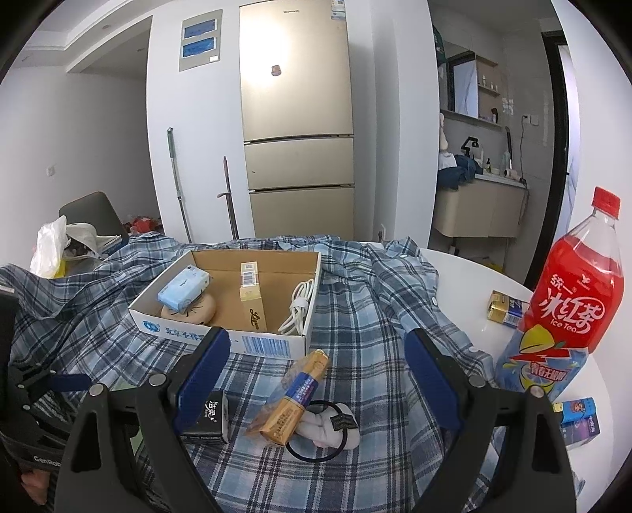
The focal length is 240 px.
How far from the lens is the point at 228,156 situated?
4.887 ft

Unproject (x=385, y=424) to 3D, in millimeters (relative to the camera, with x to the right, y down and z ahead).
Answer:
(60, 138, 168)

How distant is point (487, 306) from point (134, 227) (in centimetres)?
317.0

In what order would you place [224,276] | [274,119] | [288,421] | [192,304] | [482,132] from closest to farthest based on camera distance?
1. [288,421]
2. [192,304]
3. [224,276]
4. [274,119]
5. [482,132]

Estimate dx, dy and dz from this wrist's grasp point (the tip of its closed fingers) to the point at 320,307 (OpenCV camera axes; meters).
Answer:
(0.007, 0.022, 0.195)

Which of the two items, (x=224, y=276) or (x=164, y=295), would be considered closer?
(x=164, y=295)

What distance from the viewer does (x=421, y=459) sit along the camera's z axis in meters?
0.123

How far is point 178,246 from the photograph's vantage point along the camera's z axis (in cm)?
49.8

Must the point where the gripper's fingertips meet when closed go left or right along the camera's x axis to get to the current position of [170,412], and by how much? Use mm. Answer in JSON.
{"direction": "left", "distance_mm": 47}

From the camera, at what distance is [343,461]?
0.469ft

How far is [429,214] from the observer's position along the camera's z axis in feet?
4.208

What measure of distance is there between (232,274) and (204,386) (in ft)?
1.098

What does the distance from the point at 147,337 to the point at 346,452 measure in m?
0.276

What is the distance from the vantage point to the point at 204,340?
0.305ft

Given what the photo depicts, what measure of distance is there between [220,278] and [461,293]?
39.7 centimetres

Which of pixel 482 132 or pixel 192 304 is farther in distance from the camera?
pixel 482 132

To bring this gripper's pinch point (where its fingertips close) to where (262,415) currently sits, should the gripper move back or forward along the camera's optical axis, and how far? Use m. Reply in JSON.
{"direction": "forward", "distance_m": 0.024}

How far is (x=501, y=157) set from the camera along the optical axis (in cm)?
143.6

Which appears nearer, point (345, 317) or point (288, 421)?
point (288, 421)

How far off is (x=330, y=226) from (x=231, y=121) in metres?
1.015

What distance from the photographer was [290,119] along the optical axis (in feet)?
3.188

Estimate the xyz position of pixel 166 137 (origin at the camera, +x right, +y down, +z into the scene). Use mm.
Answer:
(-1102, -939, 1379)

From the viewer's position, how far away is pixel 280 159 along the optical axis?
106.6 cm

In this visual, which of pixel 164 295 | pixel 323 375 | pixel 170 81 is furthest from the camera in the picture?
pixel 170 81

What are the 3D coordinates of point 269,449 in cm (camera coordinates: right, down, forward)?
(-3.7, 15.2, 15.4)

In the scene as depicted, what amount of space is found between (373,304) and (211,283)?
0.838 ft

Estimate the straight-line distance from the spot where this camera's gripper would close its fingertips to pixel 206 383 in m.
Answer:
0.067
